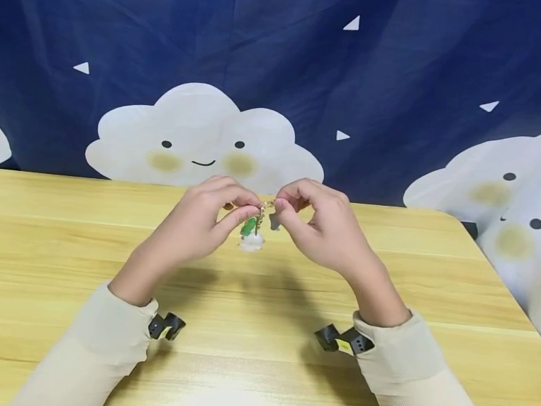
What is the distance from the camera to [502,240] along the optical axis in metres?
0.65

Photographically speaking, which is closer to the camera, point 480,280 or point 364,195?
point 480,280

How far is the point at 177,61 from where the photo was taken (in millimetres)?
446

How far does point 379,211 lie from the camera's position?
73.2cm

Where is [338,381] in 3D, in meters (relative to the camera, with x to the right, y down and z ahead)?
(0.084, 0.250, 0.457)

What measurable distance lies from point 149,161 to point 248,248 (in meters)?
0.29

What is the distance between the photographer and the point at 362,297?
37.1 cm

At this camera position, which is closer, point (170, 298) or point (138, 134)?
point (170, 298)

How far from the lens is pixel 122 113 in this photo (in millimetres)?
511

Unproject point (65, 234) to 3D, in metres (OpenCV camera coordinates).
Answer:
(-0.352, 0.062, 0.535)

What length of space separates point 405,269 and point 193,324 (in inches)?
14.83

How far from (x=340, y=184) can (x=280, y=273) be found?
244mm

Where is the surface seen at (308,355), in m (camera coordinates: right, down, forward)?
(0.048, 0.225, 0.472)

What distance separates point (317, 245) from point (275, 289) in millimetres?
210

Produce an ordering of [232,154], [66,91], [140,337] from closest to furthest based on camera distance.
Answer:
[140,337]
[66,91]
[232,154]

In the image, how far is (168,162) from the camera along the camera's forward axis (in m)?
0.61

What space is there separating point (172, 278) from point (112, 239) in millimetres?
133

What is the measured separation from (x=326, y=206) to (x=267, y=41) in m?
0.27

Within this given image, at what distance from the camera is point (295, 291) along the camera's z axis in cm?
54.3

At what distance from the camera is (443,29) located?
0.47m

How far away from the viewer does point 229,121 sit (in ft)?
1.81

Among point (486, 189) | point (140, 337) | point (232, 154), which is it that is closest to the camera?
point (140, 337)

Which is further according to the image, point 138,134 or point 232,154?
point 232,154
